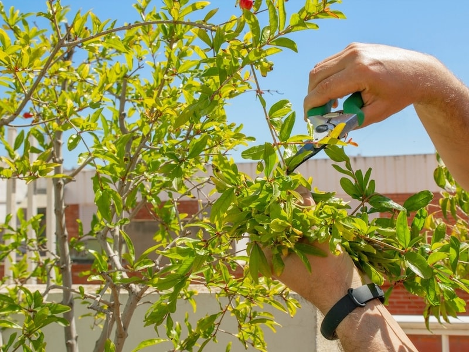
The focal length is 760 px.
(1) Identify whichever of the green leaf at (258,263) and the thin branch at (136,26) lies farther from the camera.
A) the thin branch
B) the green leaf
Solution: A) the thin branch
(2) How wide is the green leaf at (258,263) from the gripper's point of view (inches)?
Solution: 0.7 inches
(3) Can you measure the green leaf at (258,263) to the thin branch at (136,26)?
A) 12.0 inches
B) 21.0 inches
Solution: A) 12.0 inches
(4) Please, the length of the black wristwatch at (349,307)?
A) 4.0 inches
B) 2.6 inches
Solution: B) 2.6 inches
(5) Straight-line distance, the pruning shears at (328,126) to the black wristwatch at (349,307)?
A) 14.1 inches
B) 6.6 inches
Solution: B) 6.6 inches
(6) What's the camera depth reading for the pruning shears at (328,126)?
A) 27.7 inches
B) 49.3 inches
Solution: A) 27.7 inches
